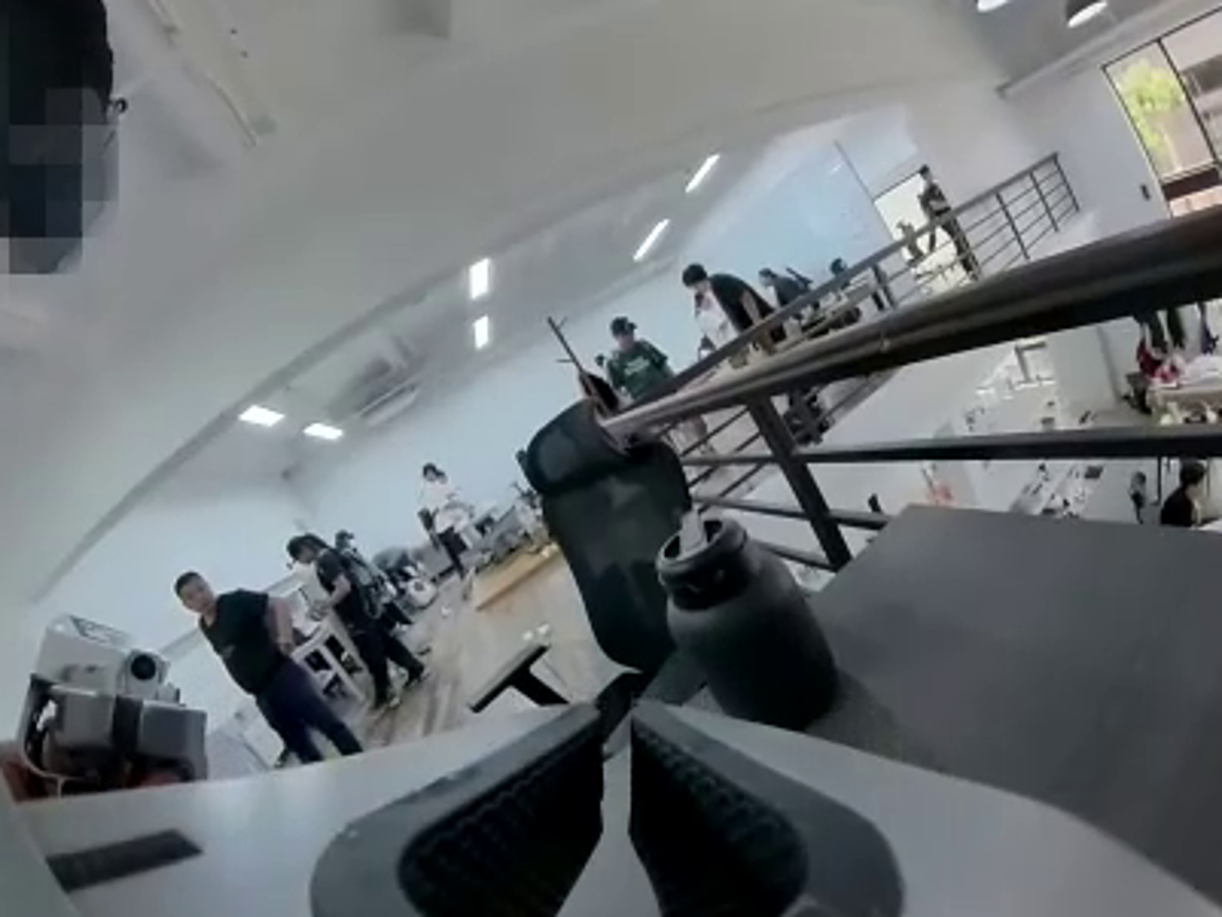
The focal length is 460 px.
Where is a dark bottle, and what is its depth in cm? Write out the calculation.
Pixel: (735, 619)
Opposite edges: (692, 666), (797, 582)
Apparent size = sqrt((797 - 692)**2 + (666 - 582)**2) = 134 px
True size ~ 12.8 cm
Distance from the camera = focal length * true size / apparent size = 460 * 12.8 / 134 = 43.9 cm
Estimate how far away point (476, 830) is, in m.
0.07
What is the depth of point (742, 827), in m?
0.07
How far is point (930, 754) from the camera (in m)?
0.31
